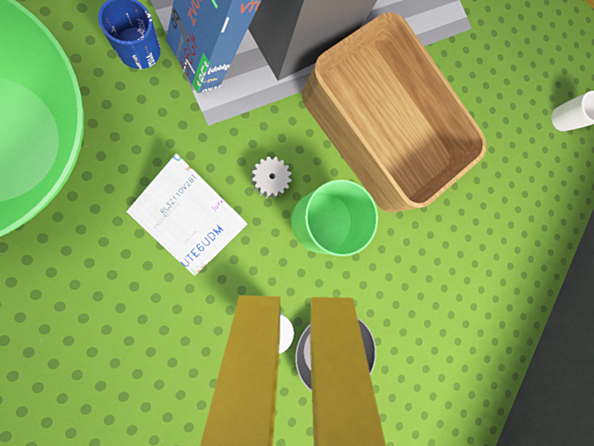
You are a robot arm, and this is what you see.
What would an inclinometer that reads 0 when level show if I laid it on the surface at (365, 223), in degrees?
89°
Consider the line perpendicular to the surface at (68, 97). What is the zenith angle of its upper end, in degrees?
57°
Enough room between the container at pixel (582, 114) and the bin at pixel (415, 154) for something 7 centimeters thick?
yep
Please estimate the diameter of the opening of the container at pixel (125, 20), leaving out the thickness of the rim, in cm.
4 centimeters
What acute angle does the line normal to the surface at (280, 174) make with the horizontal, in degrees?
90°
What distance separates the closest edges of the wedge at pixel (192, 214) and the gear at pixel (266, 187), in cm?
3 centimeters
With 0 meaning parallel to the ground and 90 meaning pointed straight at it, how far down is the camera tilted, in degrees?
77°
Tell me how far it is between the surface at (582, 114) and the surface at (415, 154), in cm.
20 centimeters
